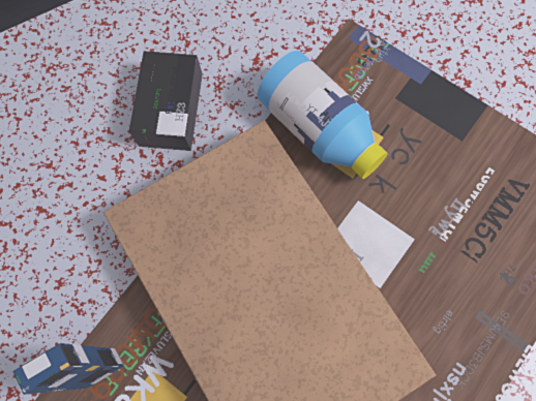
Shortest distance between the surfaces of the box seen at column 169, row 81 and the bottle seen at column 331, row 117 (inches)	2.3 in
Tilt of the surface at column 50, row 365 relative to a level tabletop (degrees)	0 degrees
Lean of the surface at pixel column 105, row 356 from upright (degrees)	0 degrees
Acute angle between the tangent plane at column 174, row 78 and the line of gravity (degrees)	90 degrees
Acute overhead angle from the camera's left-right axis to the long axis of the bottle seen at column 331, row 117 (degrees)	47 degrees
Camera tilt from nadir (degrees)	18 degrees
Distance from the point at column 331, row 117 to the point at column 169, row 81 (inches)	5.9 in
